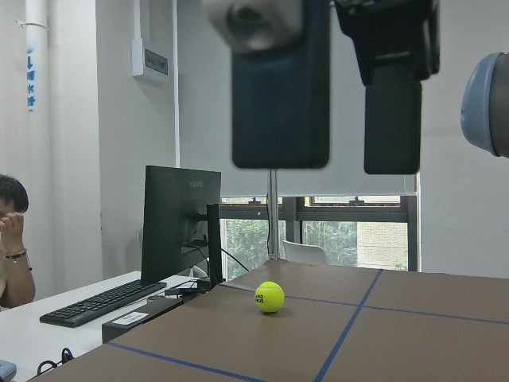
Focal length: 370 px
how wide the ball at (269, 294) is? 6.7 centimetres
